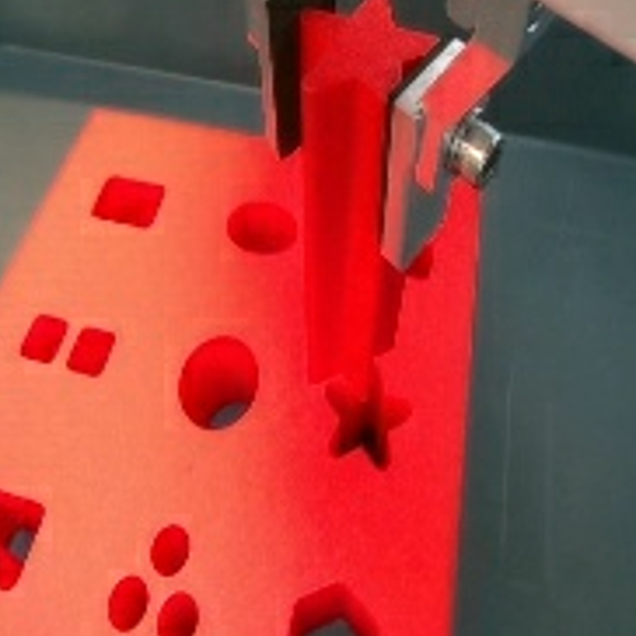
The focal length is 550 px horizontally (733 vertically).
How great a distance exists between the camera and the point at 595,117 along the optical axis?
1.141 feet

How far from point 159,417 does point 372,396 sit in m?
0.095

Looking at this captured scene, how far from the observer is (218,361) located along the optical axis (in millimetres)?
261

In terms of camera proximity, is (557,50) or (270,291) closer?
(270,291)

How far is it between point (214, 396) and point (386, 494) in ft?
0.317

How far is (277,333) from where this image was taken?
0.830 ft

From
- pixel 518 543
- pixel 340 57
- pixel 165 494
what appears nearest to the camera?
pixel 340 57

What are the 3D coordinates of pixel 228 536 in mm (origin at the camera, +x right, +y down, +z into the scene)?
(-35, 64, 215)

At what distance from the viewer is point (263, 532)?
0.706 feet

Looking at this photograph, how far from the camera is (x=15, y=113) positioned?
401mm

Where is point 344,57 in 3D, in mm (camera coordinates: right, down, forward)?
(6, -44, 122)

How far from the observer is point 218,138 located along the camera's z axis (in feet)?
1.016

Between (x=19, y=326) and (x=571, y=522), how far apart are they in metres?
0.274

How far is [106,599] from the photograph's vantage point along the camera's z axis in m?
0.207

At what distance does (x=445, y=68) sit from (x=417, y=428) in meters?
0.142

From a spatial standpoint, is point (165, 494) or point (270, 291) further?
point (270, 291)

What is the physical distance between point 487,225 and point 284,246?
133 millimetres

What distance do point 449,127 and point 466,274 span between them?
16.5 centimetres

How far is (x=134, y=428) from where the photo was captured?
236 millimetres

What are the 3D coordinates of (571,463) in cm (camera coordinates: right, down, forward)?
(12.8, 5.5, 27.6)

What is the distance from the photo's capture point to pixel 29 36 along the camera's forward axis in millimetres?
428

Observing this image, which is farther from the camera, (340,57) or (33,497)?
(33,497)

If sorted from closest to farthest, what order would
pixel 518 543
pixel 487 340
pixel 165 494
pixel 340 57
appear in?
1. pixel 340 57
2. pixel 165 494
3. pixel 518 543
4. pixel 487 340
